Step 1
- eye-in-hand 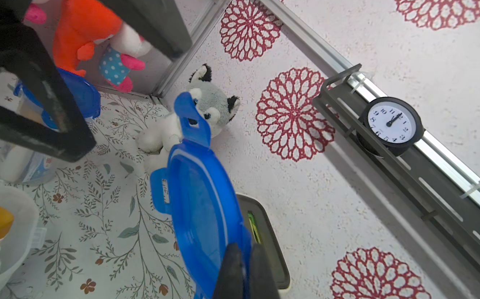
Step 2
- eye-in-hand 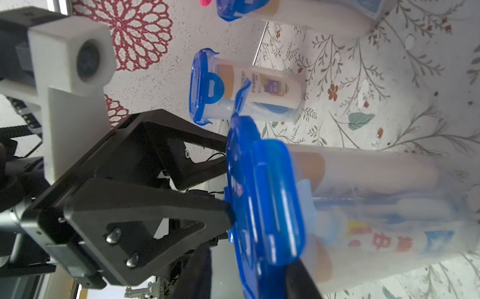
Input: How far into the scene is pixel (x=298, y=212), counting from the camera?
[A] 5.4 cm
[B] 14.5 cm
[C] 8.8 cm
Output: [C] 8.8 cm
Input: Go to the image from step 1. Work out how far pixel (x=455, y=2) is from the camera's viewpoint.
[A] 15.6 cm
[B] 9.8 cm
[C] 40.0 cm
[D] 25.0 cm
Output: [C] 40.0 cm
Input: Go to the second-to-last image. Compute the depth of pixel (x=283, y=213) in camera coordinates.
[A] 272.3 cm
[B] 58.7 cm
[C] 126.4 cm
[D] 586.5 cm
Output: [B] 58.7 cm
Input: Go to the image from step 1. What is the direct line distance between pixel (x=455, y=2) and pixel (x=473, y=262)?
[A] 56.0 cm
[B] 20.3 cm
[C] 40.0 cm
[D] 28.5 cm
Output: [C] 40.0 cm
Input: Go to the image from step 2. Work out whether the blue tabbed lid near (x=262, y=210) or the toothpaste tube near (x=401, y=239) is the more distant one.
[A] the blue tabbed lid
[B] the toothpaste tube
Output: [B] the toothpaste tube
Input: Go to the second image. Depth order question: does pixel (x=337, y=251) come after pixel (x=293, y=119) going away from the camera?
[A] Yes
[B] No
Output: [B] No
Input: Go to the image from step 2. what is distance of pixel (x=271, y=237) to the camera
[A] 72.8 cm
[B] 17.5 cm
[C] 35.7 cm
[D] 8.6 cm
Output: [D] 8.6 cm
